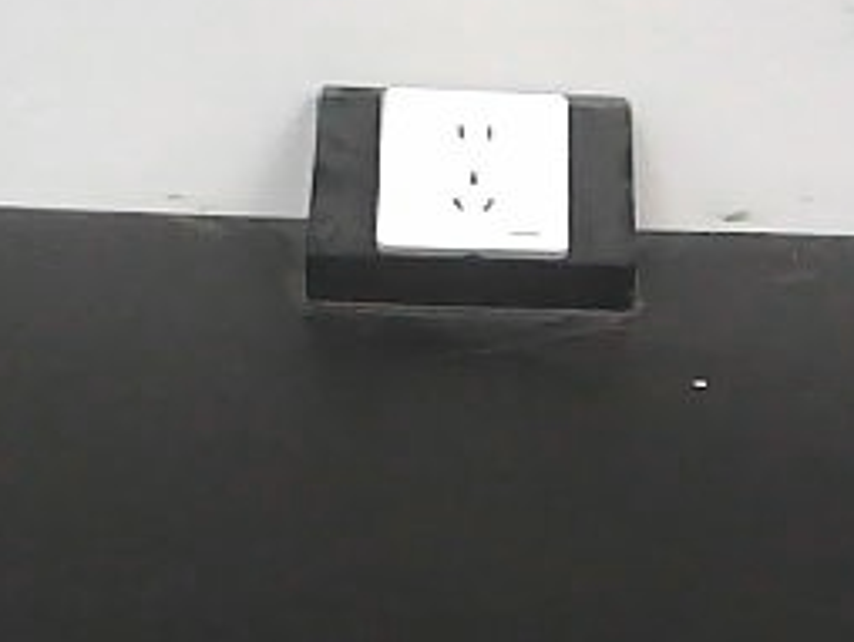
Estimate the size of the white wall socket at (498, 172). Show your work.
Physical size ~ 8.6 cm
Edges: (381, 170), (569, 174)
Size in the image = sqrt((569 - 381)**2 + (174 - 170)**2) = 188 px
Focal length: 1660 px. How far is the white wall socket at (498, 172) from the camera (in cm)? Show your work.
Depth = focal length * physical size / size in the image = 1660 * 8.6 / 188 = 75.9 cm
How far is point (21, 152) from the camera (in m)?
0.80
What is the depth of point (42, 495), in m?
0.61
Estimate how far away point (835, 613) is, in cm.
57.2
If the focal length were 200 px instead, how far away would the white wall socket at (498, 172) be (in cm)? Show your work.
Depth = focal length * physical size / size in the image = 200 * 8.6 / 188 = 9.1 cm
